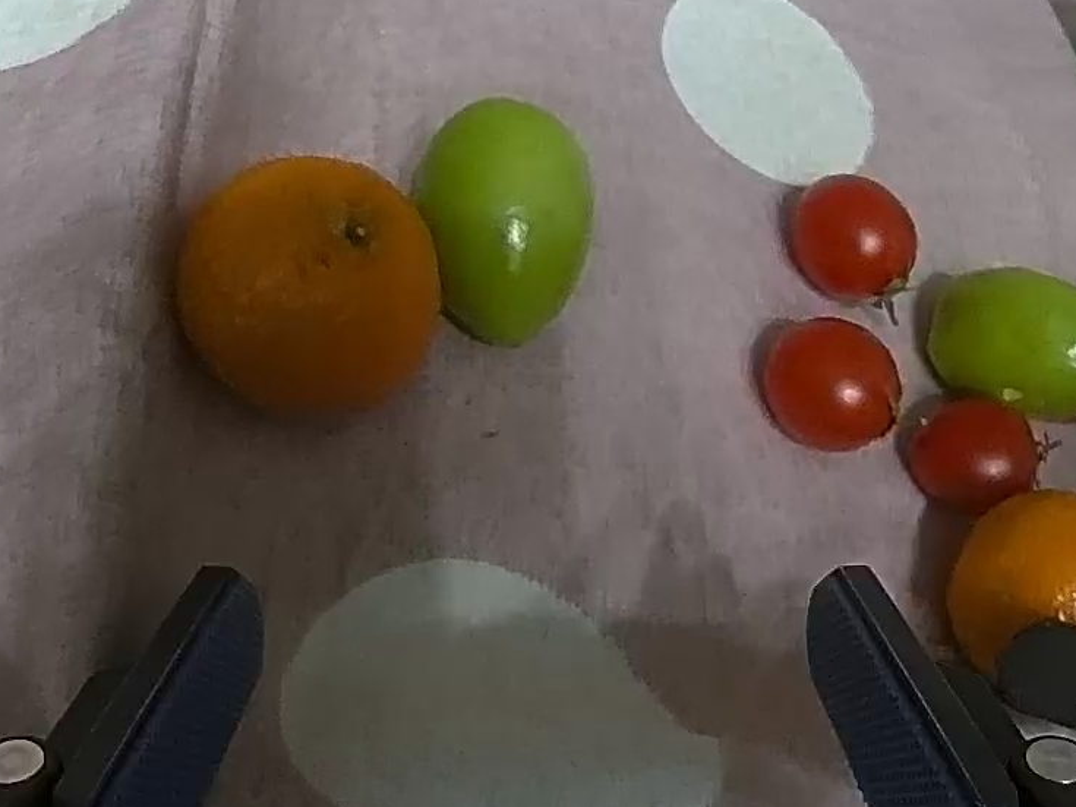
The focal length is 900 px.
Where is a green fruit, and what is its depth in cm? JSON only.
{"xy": [502, 188], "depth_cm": 15.9}
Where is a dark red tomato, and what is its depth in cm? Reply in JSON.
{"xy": [827, 378], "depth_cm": 18.0}
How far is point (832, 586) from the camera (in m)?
0.109
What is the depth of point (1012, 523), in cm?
16.5
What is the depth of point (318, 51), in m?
0.186
